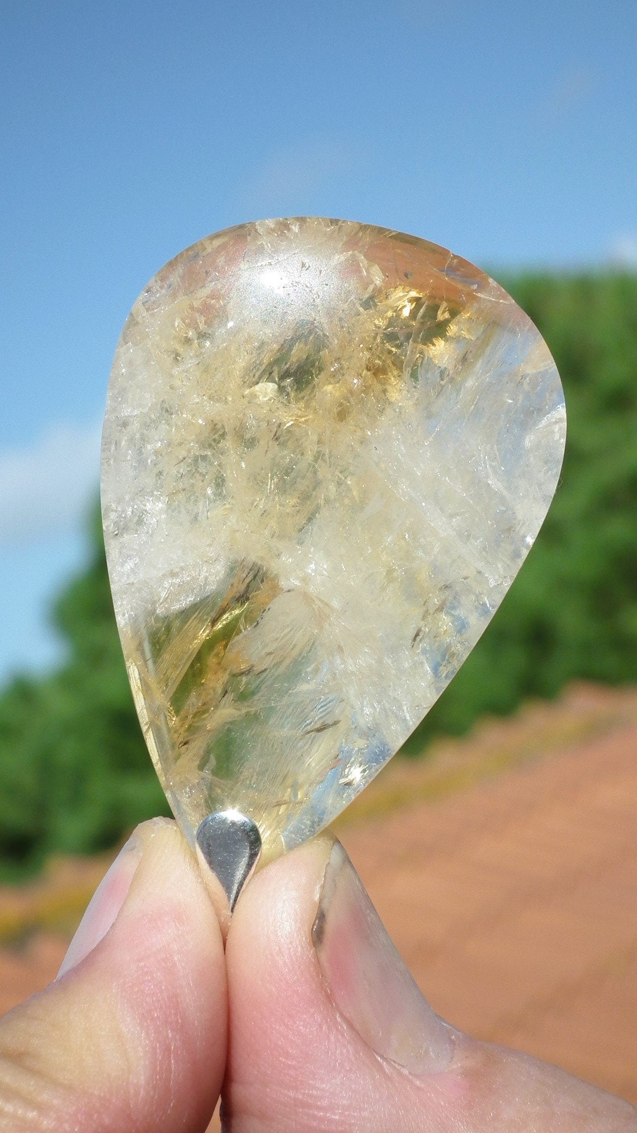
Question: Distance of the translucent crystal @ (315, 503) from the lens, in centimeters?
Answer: Somewhere near 11.4 cm.

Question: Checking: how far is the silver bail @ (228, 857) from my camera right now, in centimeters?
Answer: It's roughly 11.3 cm from the lens.

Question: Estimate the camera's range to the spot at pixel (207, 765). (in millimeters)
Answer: 116 mm from the camera.

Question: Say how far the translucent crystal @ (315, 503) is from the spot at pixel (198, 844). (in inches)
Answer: The distance is about 1.0 in.

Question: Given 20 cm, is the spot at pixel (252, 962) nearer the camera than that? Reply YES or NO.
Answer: YES

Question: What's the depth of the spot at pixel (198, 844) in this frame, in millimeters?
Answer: I'd say 114 mm.

